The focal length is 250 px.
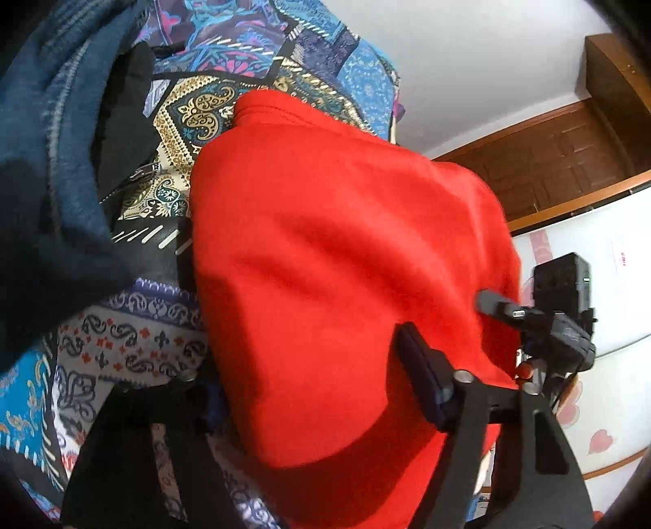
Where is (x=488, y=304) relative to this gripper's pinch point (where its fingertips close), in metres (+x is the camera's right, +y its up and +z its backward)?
(0.110, 0.007, -0.012)

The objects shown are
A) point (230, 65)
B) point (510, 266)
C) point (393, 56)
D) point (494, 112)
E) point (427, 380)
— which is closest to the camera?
point (427, 380)

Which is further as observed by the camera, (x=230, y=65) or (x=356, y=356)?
(x=230, y=65)

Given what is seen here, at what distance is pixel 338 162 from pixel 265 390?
96mm

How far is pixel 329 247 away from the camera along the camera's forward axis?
96mm

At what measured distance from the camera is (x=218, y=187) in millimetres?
88

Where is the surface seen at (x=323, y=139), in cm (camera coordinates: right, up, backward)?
(-0.2, 5.8, -10.8)

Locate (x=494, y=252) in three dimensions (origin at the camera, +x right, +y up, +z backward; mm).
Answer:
(126, 8, -157)

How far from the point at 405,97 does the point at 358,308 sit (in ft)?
5.557

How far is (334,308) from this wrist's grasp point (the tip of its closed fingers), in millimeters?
40

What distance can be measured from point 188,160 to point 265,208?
7.9 cm

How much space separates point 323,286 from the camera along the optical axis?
0.094 m

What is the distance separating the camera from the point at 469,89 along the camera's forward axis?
1154mm

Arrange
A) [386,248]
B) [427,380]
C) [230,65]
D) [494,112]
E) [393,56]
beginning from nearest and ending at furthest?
[427,380], [386,248], [230,65], [393,56], [494,112]

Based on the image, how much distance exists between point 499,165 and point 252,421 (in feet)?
6.909

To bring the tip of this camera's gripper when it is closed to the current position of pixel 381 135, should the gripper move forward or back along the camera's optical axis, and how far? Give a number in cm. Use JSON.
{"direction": "forward", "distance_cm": 32.7}

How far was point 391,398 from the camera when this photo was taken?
90mm

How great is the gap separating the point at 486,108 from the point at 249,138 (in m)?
2.047

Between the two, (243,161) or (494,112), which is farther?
(494,112)

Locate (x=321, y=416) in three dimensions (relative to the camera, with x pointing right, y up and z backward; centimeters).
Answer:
(-0.2, -5.7, -8.0)

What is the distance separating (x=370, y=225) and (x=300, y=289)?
39 millimetres

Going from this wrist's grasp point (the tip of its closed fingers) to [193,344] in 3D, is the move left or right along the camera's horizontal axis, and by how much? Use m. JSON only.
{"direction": "left", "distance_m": 0.062}

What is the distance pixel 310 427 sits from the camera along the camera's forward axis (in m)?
0.078

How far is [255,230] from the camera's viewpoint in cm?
8.6

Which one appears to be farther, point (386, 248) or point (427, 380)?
point (386, 248)

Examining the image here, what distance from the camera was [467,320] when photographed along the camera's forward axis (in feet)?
0.420

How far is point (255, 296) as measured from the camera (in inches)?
3.24
